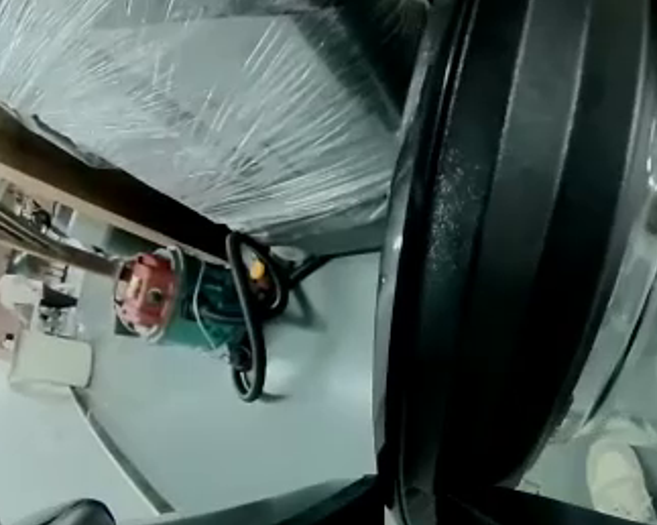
From the camera, how far is the spot at pixel (151, 391) in centimeters? 155.4 cm.
How far does the camera sit from the spot at pixel (293, 279) in centimeters? 108.3 cm.
Along the viewing direction, how far away is the spot at pixel (147, 336) in centimeters? 94.5 cm.
Along the viewing direction, how far away is the spot at pixel (308, 224) in centimeters? 81.5 cm.
Range to the spot at pixel (167, 294) in centimeters? 90.5 cm.
Camera-to-spot at pixel (314, 342) range in centimeters? 95.1 cm.
